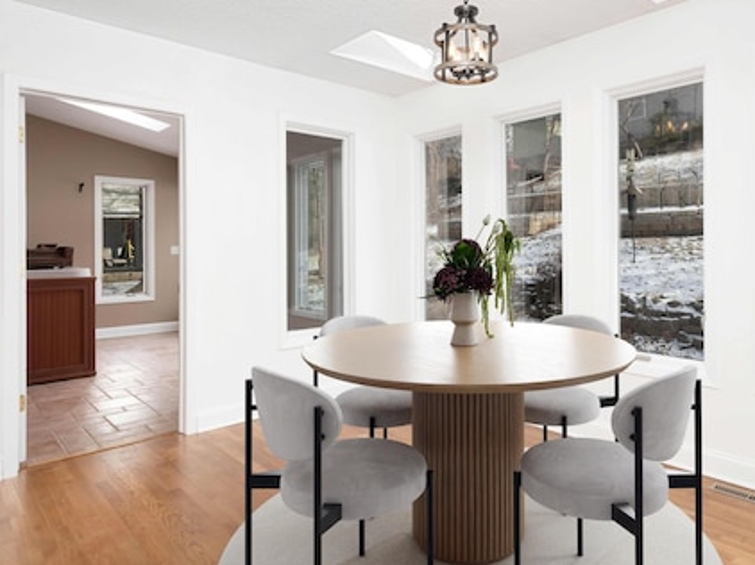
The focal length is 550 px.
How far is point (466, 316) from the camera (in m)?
2.22
